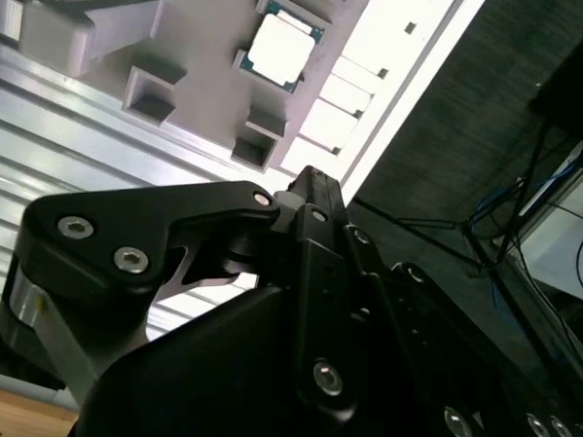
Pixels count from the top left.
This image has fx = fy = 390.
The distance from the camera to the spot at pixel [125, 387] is 5.6 centimeters.
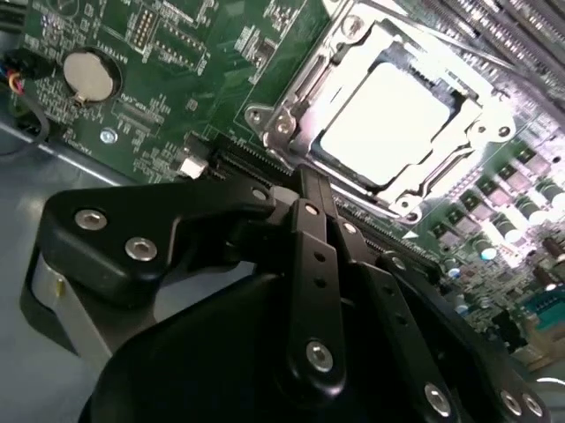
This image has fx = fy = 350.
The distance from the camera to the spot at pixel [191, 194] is 9.9 centimeters.
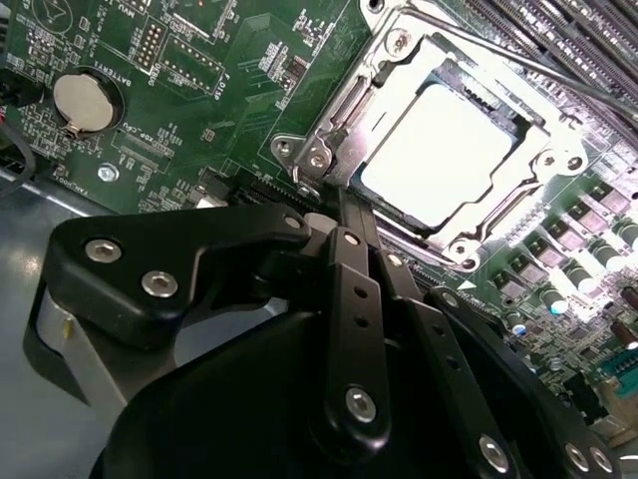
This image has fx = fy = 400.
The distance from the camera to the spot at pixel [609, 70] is 12.9 centimeters.
